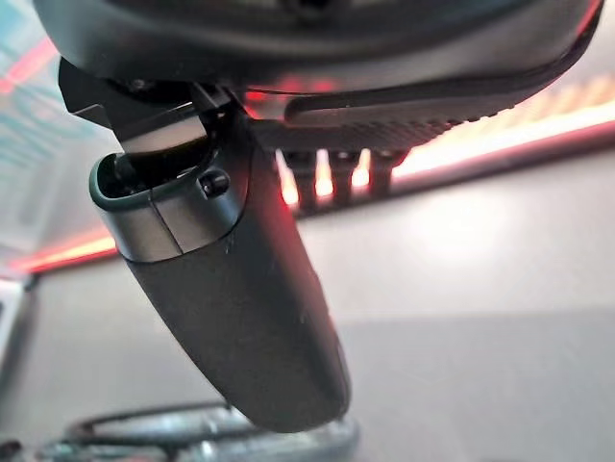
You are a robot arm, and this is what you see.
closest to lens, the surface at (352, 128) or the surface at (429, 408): surface at (352, 128)
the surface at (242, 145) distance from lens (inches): 2.5
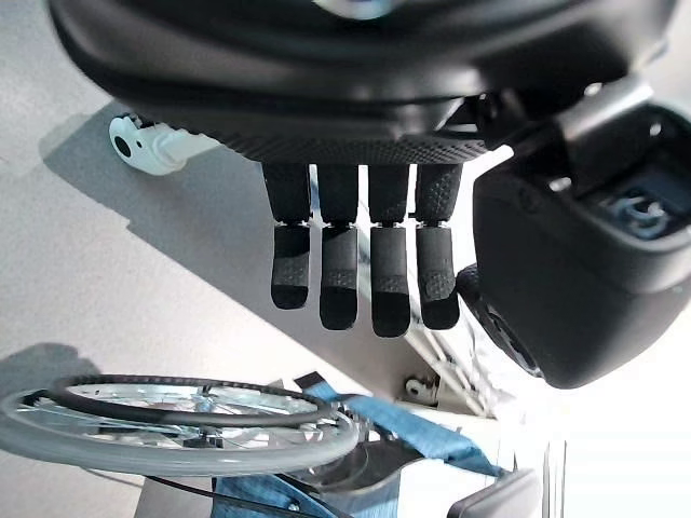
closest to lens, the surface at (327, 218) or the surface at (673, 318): surface at (673, 318)
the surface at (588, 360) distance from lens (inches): 2.7
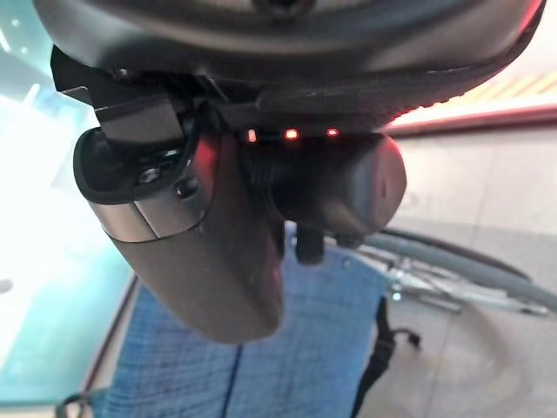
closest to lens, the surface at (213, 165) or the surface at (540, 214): surface at (213, 165)
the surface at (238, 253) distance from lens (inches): 2.8
